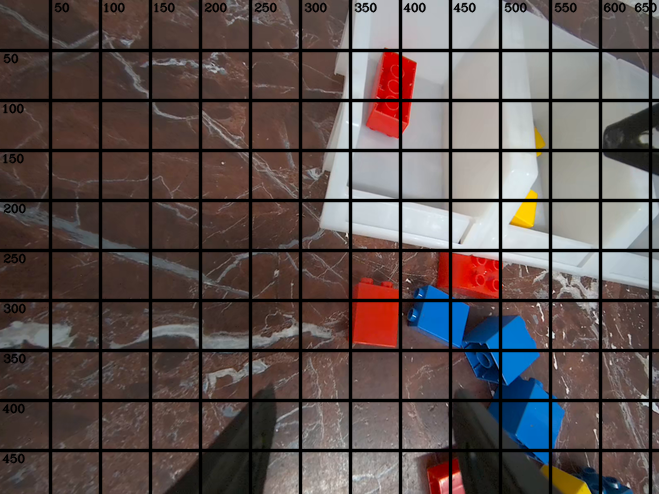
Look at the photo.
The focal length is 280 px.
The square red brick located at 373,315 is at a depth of 7.7 inches.
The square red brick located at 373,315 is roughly 1.4 inches across.
